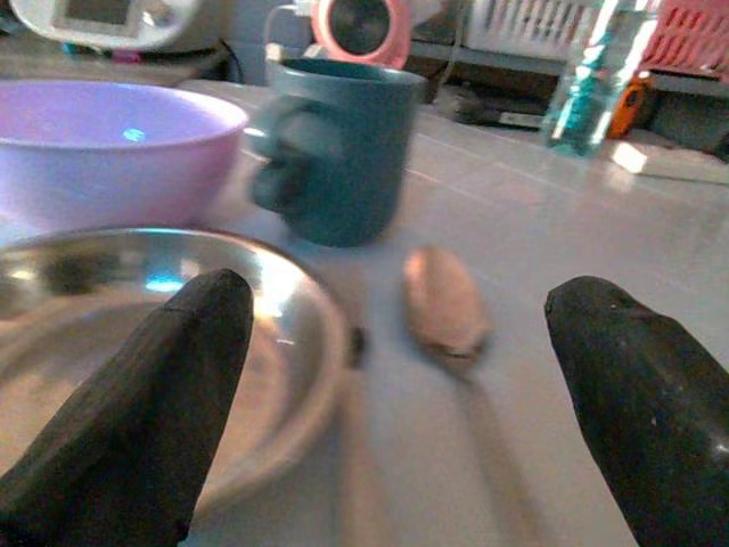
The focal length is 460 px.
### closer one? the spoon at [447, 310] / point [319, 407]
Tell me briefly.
Point [319, 407] is closer to the camera.

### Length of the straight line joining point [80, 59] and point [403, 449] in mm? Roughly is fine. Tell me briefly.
Approximately 696 mm.

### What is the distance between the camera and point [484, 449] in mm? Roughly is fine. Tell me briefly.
I'd say 142 mm.

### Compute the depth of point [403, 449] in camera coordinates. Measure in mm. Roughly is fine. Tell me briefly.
The depth is 140 mm.

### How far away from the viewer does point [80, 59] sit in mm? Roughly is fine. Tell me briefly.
610 mm from the camera.

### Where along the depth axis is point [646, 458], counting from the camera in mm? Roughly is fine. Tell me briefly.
Roughly 65 mm from the viewpoint.

